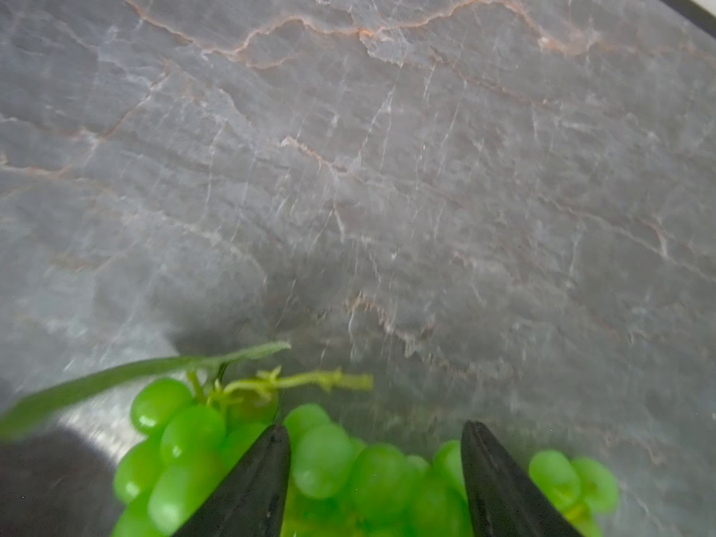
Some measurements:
(1) Determine whether the spot at column 515, row 119 is positioned at a distance of less than 7cm from the camera.
Solution: no
(2) Guess how far the spot at column 96, row 317 is from the lens.
Solution: about 14.0cm
(3) How far is the spot at column 515, row 119 away from the spot at column 181, row 128?
Solution: about 16.6cm
(4) Is the spot at column 182, row 435 farther from the camera than the spot at column 70, row 432?
Solution: no
